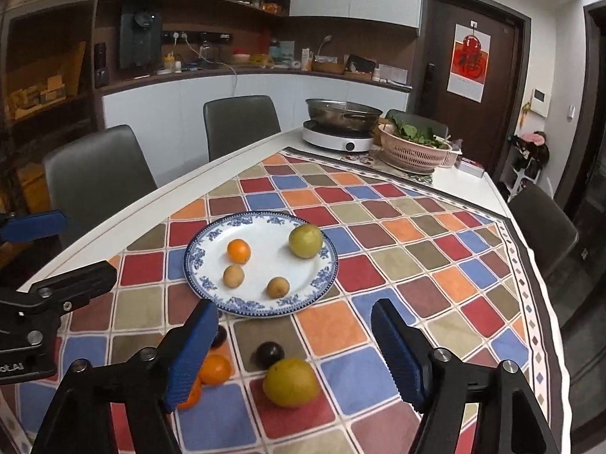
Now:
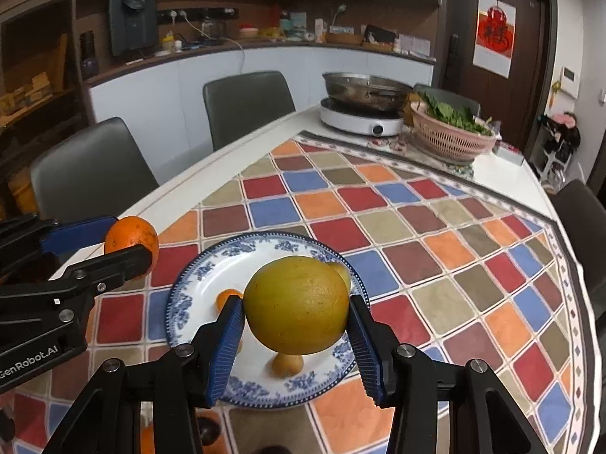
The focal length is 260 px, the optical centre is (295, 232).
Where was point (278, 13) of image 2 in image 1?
[269, 41]
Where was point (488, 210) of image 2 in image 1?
[441, 206]
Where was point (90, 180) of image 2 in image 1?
[98, 178]
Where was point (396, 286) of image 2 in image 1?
[358, 249]
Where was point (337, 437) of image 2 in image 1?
[317, 344]
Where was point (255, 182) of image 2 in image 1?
[250, 182]
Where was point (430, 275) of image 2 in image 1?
[385, 244]
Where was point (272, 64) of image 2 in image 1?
[262, 89]
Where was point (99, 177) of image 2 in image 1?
[107, 176]
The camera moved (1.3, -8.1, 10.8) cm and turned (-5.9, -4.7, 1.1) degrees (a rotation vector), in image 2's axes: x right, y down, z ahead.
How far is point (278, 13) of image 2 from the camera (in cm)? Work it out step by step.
In image 1: (269, 41)
Lens distortion: too large to triangulate
Depth by eye: about 160.5 cm
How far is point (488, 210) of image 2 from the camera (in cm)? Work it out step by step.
In image 1: (441, 206)
Lens distortion: too large to triangulate
Depth by eye: about 41.5 cm
